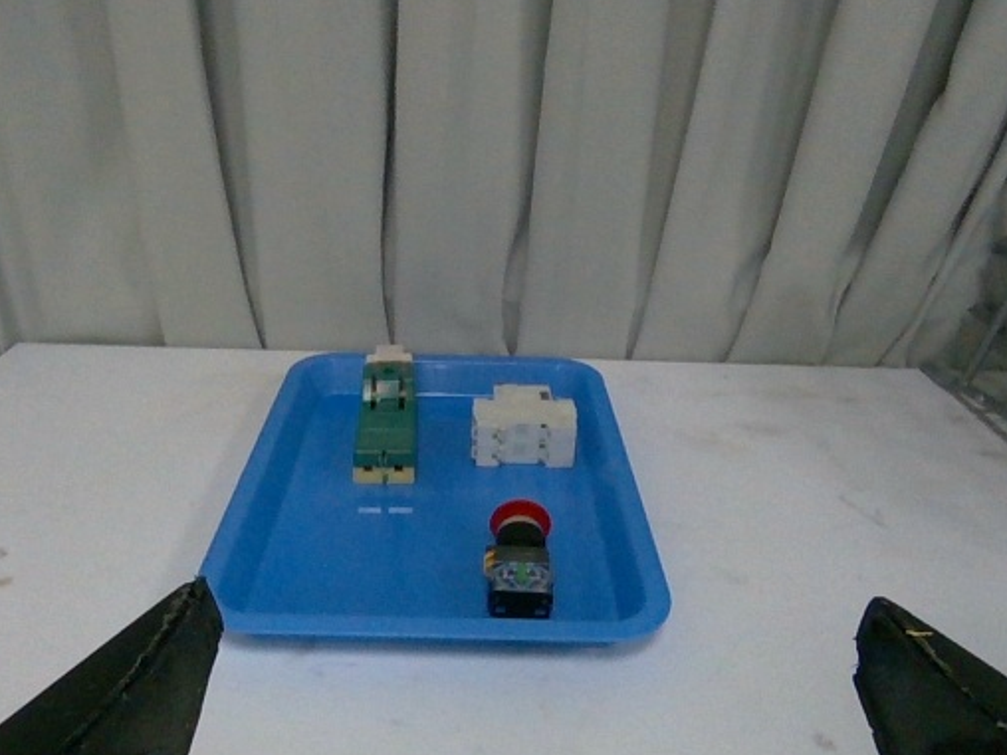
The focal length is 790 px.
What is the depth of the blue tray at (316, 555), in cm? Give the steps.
Actual size ~ 26.0 cm
Edge pixels: (234, 493), (638, 503)
Size in pixels = sqrt((638 - 234)**2 + (503 - 493)**2) = 404 px
Distance from the camera = focal length * actual size / size in pixels = 790 * 26.0 / 404 = 50.8 cm
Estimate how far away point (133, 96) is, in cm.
61.8
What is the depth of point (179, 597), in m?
0.092
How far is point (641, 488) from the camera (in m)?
0.577
